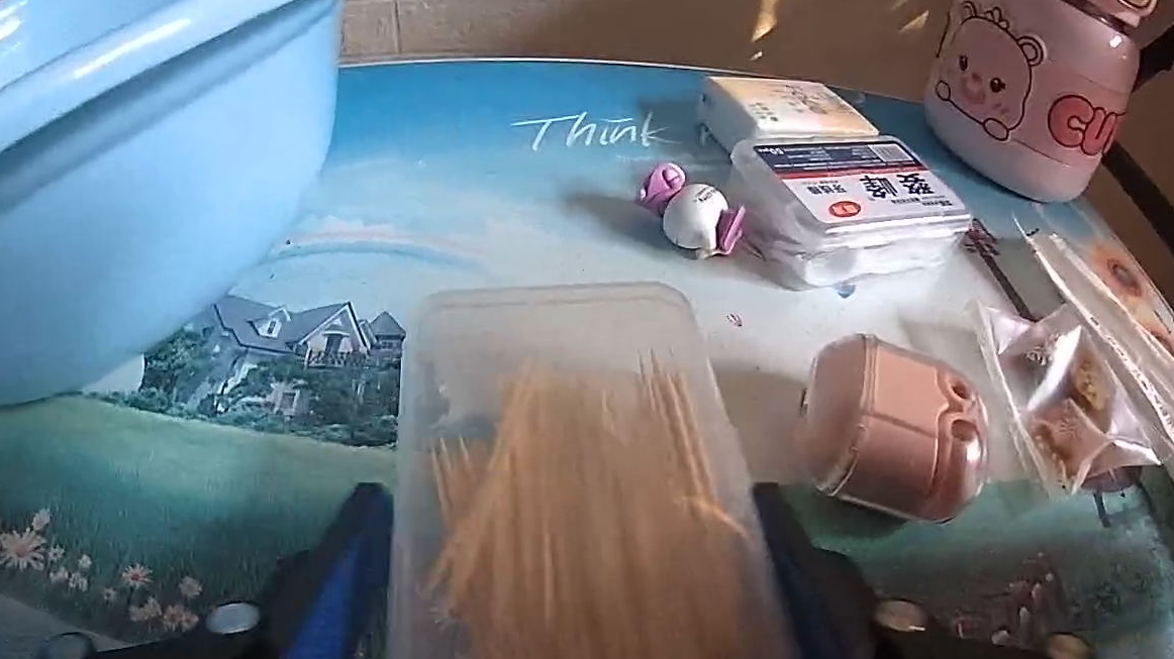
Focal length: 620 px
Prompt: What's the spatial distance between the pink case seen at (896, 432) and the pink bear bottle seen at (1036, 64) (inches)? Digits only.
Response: 8.3

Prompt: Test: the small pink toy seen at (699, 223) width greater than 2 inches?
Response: no

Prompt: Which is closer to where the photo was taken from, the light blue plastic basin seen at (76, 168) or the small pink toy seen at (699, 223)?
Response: light blue plastic basin

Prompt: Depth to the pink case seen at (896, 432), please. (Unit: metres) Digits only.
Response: 0.126

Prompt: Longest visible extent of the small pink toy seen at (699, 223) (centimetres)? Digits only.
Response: 3.7

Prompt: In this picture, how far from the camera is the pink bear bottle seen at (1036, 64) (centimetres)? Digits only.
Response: 20.2

